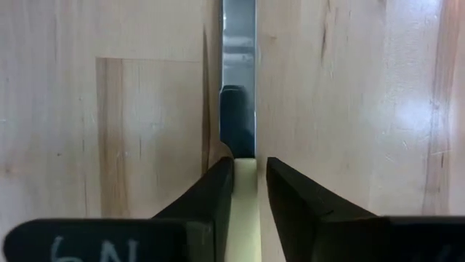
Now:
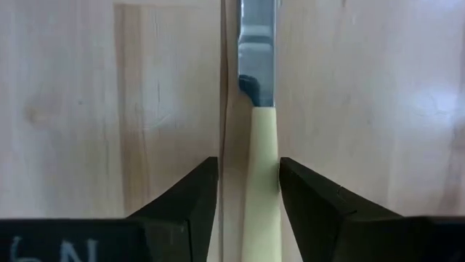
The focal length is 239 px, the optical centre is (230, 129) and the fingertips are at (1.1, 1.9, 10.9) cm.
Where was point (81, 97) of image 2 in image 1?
[59, 150]
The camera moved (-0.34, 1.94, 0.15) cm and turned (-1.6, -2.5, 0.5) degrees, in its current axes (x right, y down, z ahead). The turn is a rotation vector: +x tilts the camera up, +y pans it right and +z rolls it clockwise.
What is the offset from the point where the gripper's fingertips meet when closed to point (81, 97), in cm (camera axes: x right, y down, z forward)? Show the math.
Same point in image 1: (59, 150)
Lens distortion: small
Corrected for the turn = (59, 150) rotated by (1.6, 2.5, -0.5) degrees = (75, 144)
Parallax in y = 144 - 97 = 47 px
Pixels from centre = 144 - 129 = 15 px
Depth = (focal length * move down - pixels from centre * move ahead) / parallax = (239 * 1.94 - 15 * 0.15) / 47 = (463.66 - 2.25) / 47 = 461.41 / 47 = 9.8 cm
Right of the camera = (x - centre x) * depth / focal length = (81 - 230) * 9.8 / 239 = -6.1 cm
Down from the camera = (y - centre y) * depth / focal length = (97 - 129) * 9.8 / 239 = -1.3 cm
From the fingertips = (right, down, depth) - fingertips = (-6.1, -1.3, 9.8) - (1.1, 1.9, 10.9) = (-7.2, -3.2, -1.1) cm
Would the fingertips close on that exact spot? no
